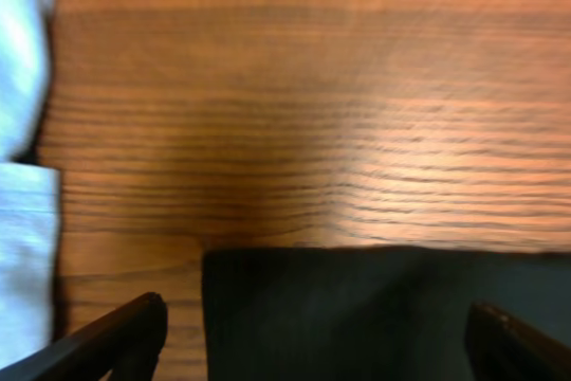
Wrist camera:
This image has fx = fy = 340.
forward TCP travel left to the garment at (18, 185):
36 millimetres
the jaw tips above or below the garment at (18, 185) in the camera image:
below
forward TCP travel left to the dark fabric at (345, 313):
27 millimetres
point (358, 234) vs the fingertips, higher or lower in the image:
higher
